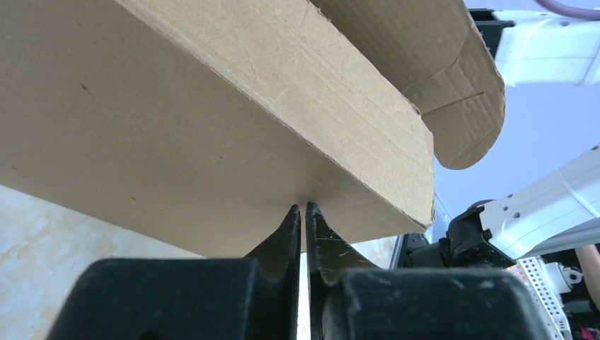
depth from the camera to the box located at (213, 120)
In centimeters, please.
10.7 centimeters from the camera.

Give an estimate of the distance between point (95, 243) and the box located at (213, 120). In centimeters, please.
Estimated: 16.2 centimeters.

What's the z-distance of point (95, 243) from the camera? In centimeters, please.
Roughly 20.5 centimeters.

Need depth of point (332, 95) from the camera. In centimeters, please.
The depth is 12.3 centimeters.

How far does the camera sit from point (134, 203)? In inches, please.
Approximately 7.0 inches.

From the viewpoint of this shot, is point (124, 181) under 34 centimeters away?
Yes.

